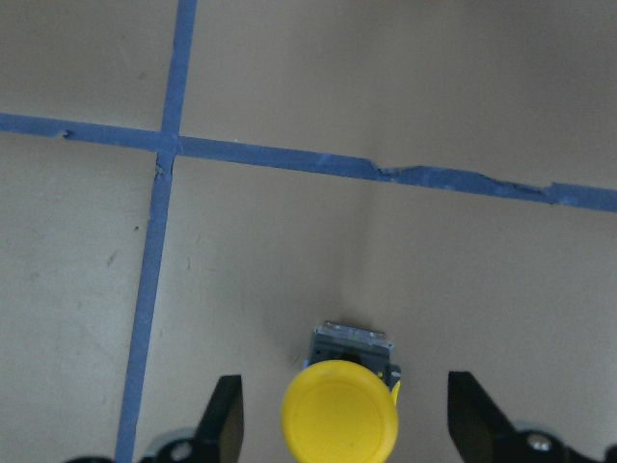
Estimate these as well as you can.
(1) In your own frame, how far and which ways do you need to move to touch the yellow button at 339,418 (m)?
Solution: Left: 0.002 m / down: 0.002 m / back: 0.014 m.
